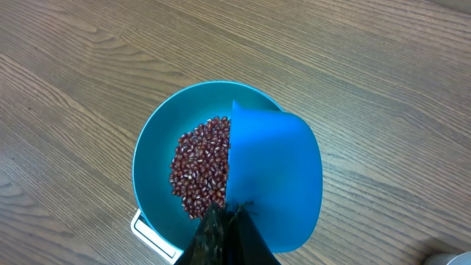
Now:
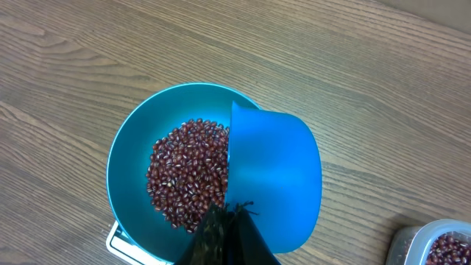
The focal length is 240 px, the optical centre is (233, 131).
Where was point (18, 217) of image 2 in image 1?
[63, 191]
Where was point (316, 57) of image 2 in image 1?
[352, 61]
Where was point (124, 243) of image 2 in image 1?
[146, 227]
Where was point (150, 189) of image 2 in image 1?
[172, 179]
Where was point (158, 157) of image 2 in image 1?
[182, 150]
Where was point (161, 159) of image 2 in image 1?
[185, 152]
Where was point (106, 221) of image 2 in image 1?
[132, 205]
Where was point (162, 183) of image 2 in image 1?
[183, 175]
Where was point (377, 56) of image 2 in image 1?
[423, 62]
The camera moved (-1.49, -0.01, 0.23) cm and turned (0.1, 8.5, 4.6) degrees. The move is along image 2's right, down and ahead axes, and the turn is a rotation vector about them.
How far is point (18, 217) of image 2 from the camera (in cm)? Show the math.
Same point in image 1: (63, 191)
Lens distortion: small
Without the rotation = (63, 191) rotated by (-0.1, -8.5, -4.6) degrees = (9, 216)
Disparity in x = 9 − 18 = -9 px, too small to triangulate
Estimated depth ≈ 31.2 cm
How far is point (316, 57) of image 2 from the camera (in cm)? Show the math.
Same point in image 1: (352, 61)
Lens distortion: small
Without the rotation = (352, 61) rotated by (-0.1, -8.5, -4.6) degrees = (305, 58)
Disparity in x = 305 − 316 = -11 px
Pixels from centre = 305 − 233 = 72 px
Depth = (focal length × move right − pixels from centre × move ahead) ÷ disparity = (240 × (-1.49) − 72 × 0.23) ÷ (-11) = (-357.6 − 16.56) ÷ (-11) = -374.16 ÷ (-11) = 34.0 cm
